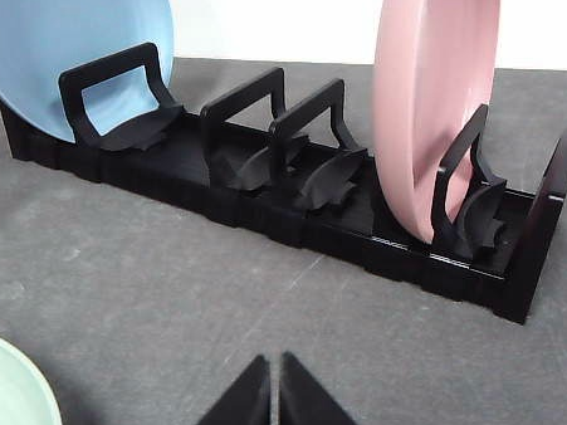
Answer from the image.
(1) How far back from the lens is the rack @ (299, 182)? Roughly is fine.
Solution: about 391 mm
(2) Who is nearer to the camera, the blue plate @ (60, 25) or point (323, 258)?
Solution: point (323, 258)
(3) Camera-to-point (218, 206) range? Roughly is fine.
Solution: about 385 mm
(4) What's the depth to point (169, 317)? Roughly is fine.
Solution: about 307 mm
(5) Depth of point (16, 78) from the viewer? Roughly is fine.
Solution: about 408 mm
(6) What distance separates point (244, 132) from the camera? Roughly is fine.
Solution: about 479 mm
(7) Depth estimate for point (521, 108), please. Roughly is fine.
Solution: about 587 mm
